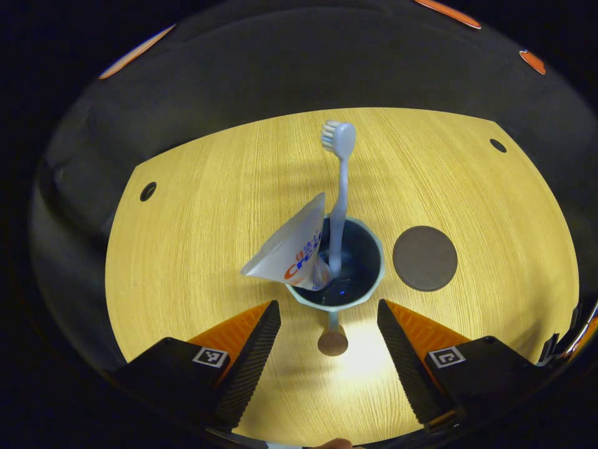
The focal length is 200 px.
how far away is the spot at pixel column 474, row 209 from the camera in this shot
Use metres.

0.284 m.

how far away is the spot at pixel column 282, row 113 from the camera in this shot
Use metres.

0.402 m.

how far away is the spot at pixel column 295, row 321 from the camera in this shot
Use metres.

0.257 m.

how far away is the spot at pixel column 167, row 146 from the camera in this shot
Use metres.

0.433 m.

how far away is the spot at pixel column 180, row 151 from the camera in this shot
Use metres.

0.468 m.

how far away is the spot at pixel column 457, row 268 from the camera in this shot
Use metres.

0.239 m.

